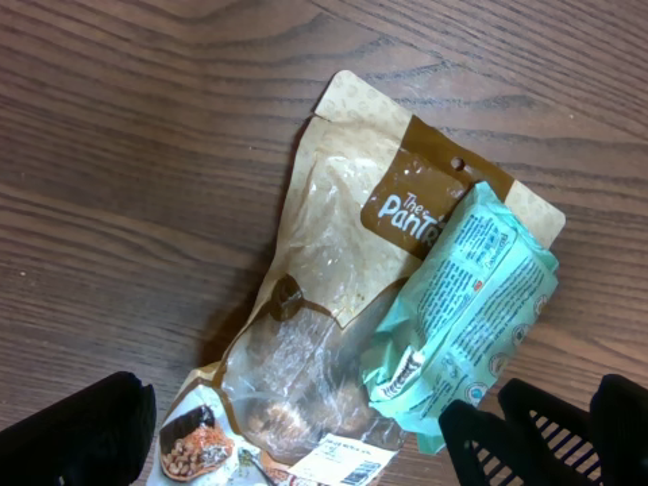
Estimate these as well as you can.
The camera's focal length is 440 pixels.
Where along the depth axis is the point at column 262, row 361, counting from the camera (inches)?
8.4
distance camera the point at column 230, row 95
Report lengths in inches.
8.4
If I drew a straight line from the point at column 189, row 127 to the point at column 222, row 200, how long would it be (inches)?
1.5
distance from camera to the point at column 56, row 228 (inches)?
8.8
the depth at the point at column 114, row 236 (inches)?
8.9
